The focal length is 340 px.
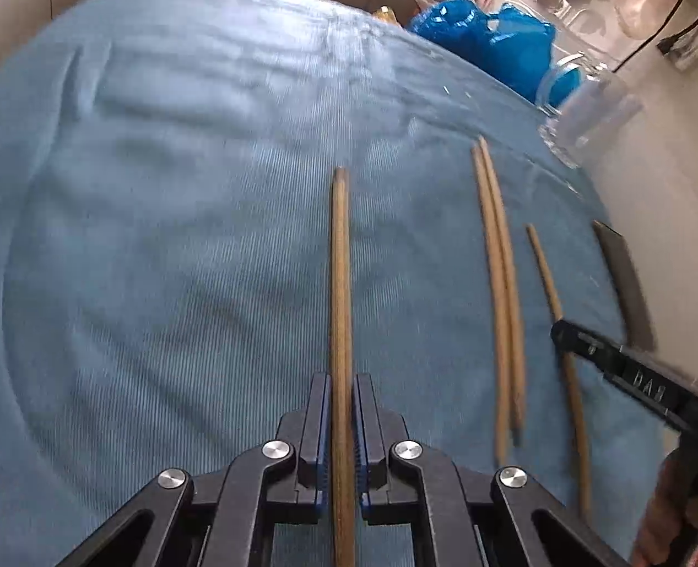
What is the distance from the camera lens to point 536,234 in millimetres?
243

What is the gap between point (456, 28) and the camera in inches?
19.96

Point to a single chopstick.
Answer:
[552, 303]

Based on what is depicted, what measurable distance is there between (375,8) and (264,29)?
44.51 inches

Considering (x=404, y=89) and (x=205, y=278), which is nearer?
(x=205, y=278)

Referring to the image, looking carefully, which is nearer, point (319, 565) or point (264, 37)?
point (319, 565)

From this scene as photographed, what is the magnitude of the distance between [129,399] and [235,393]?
4.0 centimetres

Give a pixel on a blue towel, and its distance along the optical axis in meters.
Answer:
(152,235), 0.124 meters

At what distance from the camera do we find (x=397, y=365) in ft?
0.47

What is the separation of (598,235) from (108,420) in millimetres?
451

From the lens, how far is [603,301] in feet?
0.85

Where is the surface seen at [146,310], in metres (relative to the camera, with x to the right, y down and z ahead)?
(-0.076, 0.009, 0.111)

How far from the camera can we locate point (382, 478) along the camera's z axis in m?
0.07

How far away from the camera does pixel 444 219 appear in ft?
0.65

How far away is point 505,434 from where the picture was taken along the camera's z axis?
0.15m

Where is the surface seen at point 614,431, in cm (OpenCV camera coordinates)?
(22.0, 11.9, 19.4)

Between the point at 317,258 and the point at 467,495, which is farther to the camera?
the point at 317,258

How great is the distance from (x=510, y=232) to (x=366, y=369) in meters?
0.16

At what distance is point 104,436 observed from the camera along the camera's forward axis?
0.280 feet
